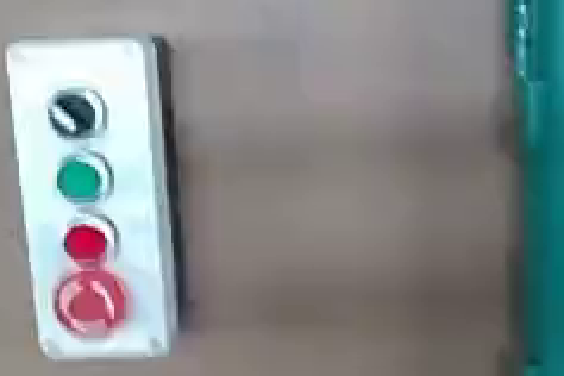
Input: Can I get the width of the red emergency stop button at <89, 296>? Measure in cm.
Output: 3.7 centimetres
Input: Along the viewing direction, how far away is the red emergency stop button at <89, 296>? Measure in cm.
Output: 48.2 centimetres
